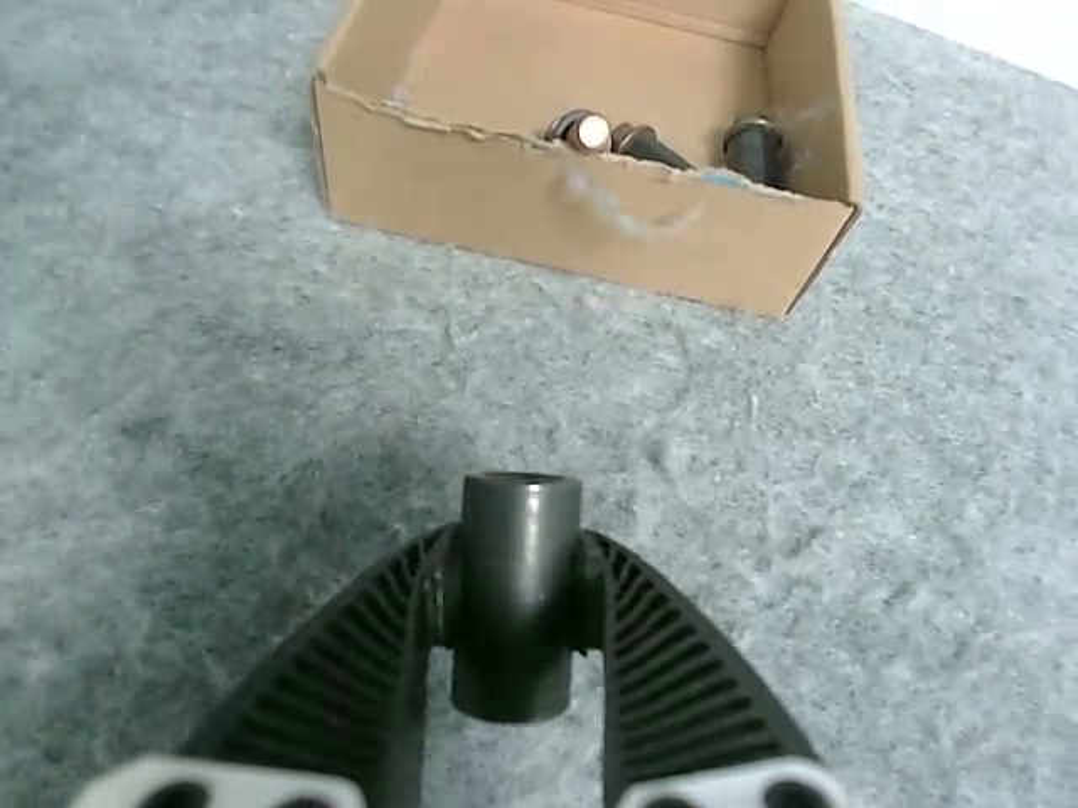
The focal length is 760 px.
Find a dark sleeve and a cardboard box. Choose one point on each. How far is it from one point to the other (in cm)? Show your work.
Dark sleeve: pixel (514, 615), depth ~ 11.6 cm
Cardboard box: pixel (556, 211), depth ~ 21.8 cm
Gap in the image plane ~ 8.8 cm
Depth gap = 21.8 - 11.6 = 10.2 cm
Distance = sqrt(gap in the image plane**2 + depth gap**2) = sqrt(8.8**2 + 10.2**2) = 13.5 cm
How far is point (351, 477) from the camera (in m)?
0.191
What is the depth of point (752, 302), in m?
0.241
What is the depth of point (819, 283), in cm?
25.9
